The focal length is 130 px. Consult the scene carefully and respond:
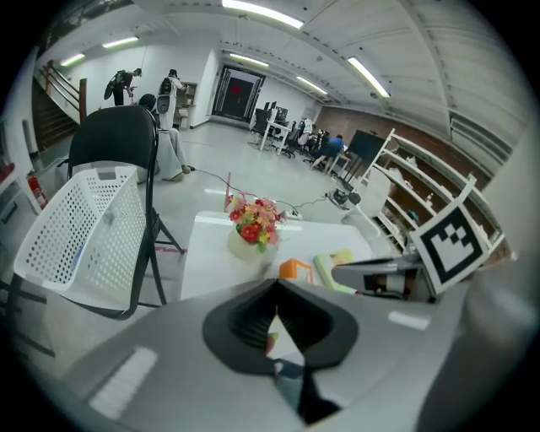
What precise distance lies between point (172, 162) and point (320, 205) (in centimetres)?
195.9

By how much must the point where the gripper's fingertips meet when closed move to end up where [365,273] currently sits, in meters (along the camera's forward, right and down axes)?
(0.016, 0.102, 0.017)

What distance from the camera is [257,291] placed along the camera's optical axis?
7.2 cm

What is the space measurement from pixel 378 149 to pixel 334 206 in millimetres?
2331

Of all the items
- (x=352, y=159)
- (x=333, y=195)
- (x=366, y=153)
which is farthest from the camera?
(x=352, y=159)

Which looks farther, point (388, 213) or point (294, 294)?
point (388, 213)

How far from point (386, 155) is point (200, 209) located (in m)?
4.219

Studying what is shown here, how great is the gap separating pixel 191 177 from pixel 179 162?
0.230 meters

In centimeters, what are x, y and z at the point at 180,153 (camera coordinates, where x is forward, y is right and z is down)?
(112.2, -101.7, -68.2)

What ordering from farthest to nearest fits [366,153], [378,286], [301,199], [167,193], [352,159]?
[352,159] → [366,153] → [301,199] → [167,193] → [378,286]

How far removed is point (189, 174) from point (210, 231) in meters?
1.310

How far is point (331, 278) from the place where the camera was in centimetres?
40.8

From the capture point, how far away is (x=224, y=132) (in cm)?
334.9

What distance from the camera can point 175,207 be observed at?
3.025 feet

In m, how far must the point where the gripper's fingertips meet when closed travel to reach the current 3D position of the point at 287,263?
0.265

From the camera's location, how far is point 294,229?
1.927 feet

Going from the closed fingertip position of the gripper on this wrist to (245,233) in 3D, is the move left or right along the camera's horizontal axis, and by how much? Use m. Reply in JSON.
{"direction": "left", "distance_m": 0.071}

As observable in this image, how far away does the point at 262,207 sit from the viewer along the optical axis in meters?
0.320

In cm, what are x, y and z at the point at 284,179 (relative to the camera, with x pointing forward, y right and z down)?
(212.8, 18.0, -62.2)

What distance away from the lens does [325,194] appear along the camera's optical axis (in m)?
2.286

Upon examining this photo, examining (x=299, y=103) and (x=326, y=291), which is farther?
(x=299, y=103)

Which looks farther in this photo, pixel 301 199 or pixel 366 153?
pixel 366 153

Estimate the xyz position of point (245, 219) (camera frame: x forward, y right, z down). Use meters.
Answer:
(0.293, -0.066, 0.010)

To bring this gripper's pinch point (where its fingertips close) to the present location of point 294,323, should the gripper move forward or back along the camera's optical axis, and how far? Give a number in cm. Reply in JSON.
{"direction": "back", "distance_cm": 3.8}

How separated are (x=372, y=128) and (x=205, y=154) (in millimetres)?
4595

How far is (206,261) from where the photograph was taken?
1.101ft

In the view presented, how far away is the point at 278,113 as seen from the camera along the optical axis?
2.511m
